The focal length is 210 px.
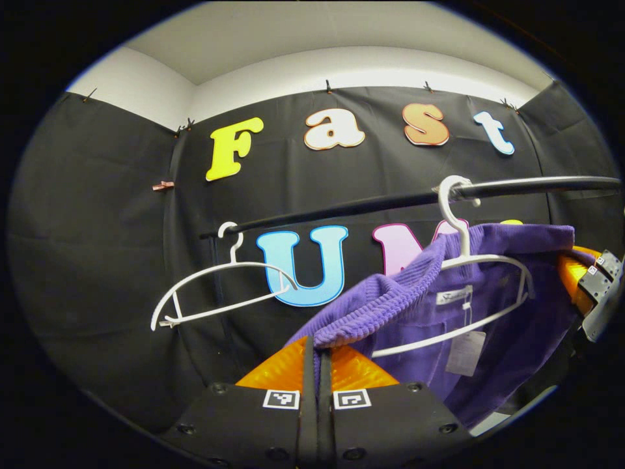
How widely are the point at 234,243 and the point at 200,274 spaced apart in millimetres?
486

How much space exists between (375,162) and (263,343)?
3.065ft

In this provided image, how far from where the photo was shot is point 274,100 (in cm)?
80.6

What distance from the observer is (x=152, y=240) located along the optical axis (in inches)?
30.03

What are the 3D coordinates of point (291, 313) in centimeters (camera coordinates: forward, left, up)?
(73.7, 8.2, -34.1)

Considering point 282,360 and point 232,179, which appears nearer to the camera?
point 282,360

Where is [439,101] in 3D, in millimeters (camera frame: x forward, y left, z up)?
(629, -579, 703)

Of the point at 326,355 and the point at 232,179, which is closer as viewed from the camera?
the point at 326,355

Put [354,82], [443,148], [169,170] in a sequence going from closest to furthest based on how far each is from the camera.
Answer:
1. [443,148]
2. [354,82]
3. [169,170]

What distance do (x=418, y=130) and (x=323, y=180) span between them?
1.530ft

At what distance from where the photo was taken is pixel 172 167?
880 mm

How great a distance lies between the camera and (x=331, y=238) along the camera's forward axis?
2.329 feet

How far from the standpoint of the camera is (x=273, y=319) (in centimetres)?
75.0

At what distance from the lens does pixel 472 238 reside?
17.9 centimetres

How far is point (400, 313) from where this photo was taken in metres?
0.124

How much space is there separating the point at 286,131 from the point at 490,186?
0.817m

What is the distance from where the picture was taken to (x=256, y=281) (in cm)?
77.2

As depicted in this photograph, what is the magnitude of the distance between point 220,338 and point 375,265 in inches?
31.45

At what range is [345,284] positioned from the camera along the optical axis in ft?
2.295

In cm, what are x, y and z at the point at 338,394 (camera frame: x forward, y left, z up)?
(6.2, -1.1, -7.6)

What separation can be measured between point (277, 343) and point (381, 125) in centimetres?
109.4

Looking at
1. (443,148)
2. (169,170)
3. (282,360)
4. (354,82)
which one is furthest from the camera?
(169,170)

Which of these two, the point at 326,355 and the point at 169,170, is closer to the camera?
the point at 326,355
